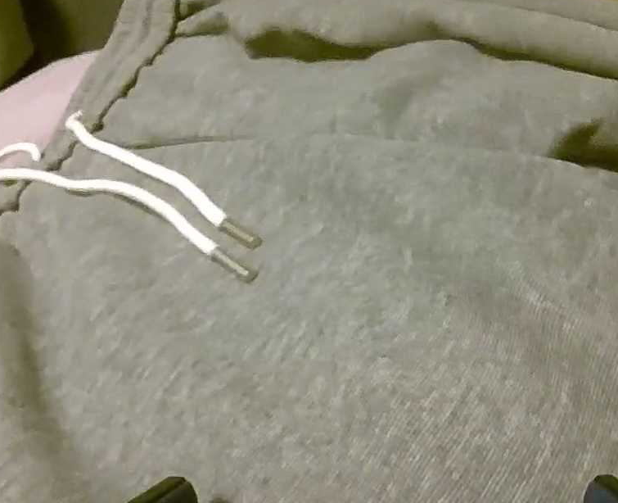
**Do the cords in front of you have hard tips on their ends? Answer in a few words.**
Yes, they do.

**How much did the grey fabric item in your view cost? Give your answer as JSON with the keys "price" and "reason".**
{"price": null, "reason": "The photo can't show what the item cost."}

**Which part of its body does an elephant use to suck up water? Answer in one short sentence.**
An elephant sucks up water with its trunk.

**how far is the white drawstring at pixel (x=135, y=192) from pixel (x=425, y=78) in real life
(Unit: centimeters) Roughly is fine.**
In the real scene, pixel (x=425, y=78) and the white drawstring at pixel (x=135, y=192) are separated by 15 centimetres, point to point.

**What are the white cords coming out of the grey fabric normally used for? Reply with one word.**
Tightening

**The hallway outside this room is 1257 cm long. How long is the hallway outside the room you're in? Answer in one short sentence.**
The hallway is 1257 cm long.

